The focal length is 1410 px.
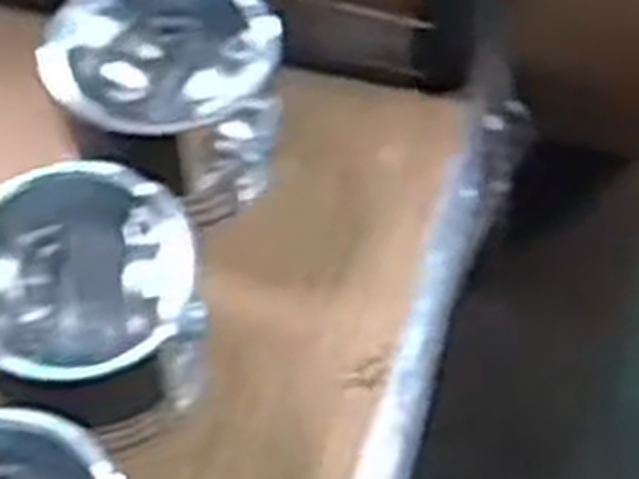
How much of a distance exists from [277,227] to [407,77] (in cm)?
14.4

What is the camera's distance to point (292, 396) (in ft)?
2.33

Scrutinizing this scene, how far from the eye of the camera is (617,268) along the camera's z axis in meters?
1.08

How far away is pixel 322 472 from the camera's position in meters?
0.69

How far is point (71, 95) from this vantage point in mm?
705

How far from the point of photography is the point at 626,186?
3.587 ft

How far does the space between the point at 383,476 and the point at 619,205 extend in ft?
1.61

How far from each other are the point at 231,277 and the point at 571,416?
37.9cm

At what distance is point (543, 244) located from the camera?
3.567 ft

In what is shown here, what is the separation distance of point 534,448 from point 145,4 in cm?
46.6

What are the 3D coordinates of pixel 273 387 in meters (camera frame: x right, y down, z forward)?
(-0.024, 0.076, 0.726)

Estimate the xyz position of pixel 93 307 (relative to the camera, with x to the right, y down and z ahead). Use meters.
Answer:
(-0.111, 0.034, 0.697)

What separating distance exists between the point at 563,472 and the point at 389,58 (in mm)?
354

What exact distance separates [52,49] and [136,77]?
0.217 ft

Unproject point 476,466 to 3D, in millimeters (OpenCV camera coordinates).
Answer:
(116, 168, 1031)

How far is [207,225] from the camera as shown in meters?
0.79

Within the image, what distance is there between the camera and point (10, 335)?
645 mm

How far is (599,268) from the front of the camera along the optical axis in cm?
108.0
